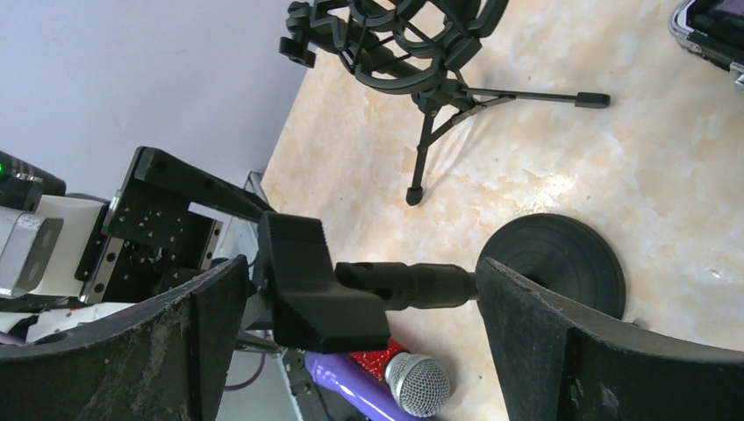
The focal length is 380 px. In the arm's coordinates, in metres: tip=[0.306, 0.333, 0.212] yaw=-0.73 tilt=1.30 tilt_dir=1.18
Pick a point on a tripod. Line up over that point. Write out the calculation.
Tripod: at (347, 39)
Spot straight below the gripper: (570, 290)
Error right in the picture: about -0.023 m
Error up in the picture: about 0.124 m
Picture right, in the arm's axes = (cos(yaw), sin(yaw)) = (cos(-0.73), sin(-0.73)) = (0.745, -0.667)
Picture up, in the arm's axes = (-sin(yaw), cos(yaw)) = (0.667, 0.745)
Move = error right * picture right + error up * picture up = -0.023 * (0.745, -0.667) + 0.124 * (0.667, 0.745) = (0.066, 0.108) m
New position = tip + move = (0.306, 0.333) + (0.066, 0.108) = (0.372, 0.441) m
Distance to move = sqrt(0.066^2 + 0.108^2) = 0.127 m
Lined up before the move (within 0.02 m)? 0.127 >= 0.02, so no
